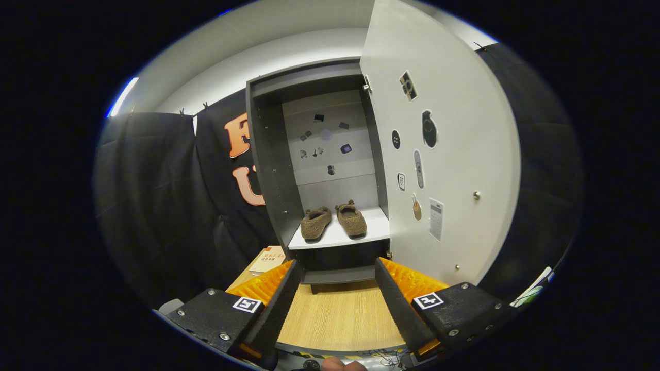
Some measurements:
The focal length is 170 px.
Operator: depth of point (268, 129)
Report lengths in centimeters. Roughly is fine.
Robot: 50 centimeters
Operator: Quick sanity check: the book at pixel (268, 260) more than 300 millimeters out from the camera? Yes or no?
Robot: Yes
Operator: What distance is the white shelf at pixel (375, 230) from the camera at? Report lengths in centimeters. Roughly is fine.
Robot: 51 centimeters
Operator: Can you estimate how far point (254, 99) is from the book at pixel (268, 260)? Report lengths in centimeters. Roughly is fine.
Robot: 77 centimeters
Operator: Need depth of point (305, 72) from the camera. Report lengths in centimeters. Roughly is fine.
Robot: 38 centimeters
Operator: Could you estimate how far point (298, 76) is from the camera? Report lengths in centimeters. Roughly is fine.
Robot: 38 centimeters
